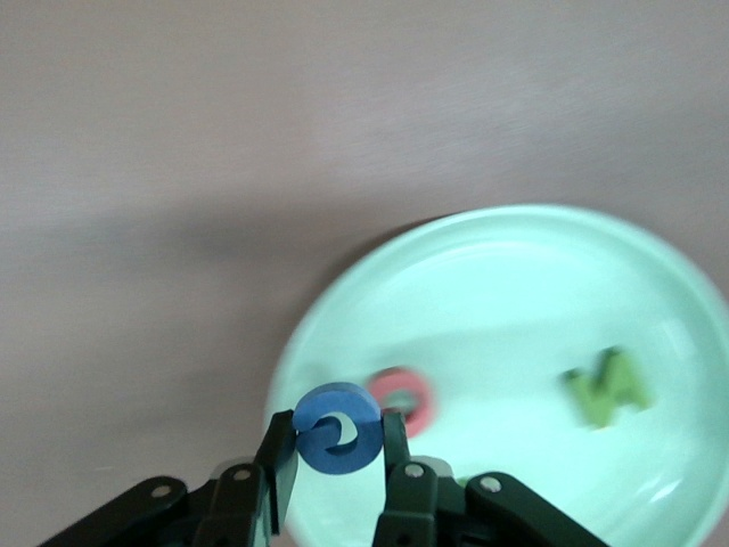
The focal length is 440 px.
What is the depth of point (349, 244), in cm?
19.4
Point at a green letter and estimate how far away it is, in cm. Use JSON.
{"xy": [607, 388], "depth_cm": 19.8}
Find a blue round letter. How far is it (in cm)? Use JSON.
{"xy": [337, 429], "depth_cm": 14.8}
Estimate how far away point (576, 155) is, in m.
0.186
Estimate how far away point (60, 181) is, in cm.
18.9
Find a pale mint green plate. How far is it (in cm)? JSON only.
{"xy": [512, 285], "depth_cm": 19.2}
